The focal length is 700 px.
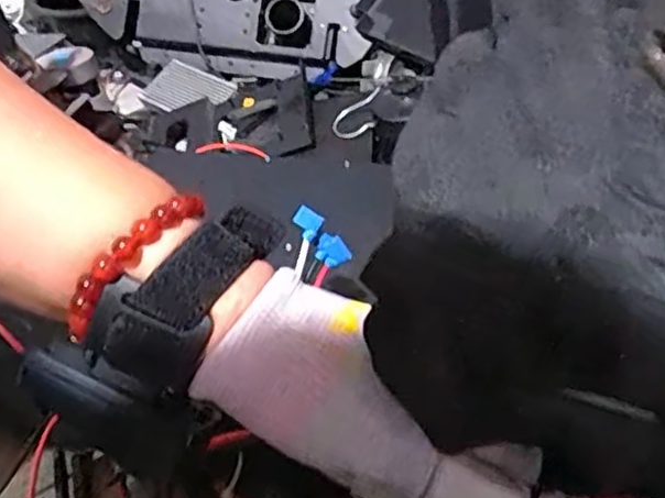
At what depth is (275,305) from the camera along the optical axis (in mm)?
232

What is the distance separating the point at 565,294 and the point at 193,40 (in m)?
0.843

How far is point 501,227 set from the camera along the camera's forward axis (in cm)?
15.4

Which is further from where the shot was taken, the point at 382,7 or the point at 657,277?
the point at 382,7

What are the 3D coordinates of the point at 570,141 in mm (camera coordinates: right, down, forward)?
(63, -29, 179)

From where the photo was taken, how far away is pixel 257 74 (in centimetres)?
90.7

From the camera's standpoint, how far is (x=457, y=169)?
173 millimetres

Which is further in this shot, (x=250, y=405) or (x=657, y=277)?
(x=250, y=405)

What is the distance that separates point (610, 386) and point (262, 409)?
0.115m

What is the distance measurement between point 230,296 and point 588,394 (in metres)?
0.115

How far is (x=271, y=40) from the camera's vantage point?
35.20 inches

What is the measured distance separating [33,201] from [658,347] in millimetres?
179

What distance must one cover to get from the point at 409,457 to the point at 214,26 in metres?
0.788

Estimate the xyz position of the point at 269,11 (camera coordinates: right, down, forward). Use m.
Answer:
(-0.080, -0.304, 0.892)

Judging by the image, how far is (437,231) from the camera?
0.521ft

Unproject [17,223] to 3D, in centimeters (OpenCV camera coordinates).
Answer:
(-9.3, -0.8, 21.7)

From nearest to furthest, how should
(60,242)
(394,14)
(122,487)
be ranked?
(60,242) < (122,487) < (394,14)

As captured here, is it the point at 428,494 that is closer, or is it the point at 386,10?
the point at 428,494

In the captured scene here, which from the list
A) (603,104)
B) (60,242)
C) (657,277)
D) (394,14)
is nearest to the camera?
(657,277)

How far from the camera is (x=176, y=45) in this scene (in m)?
0.922

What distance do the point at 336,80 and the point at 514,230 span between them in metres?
0.738

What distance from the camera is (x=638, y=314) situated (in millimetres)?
149

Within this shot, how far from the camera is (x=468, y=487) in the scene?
9.10 inches
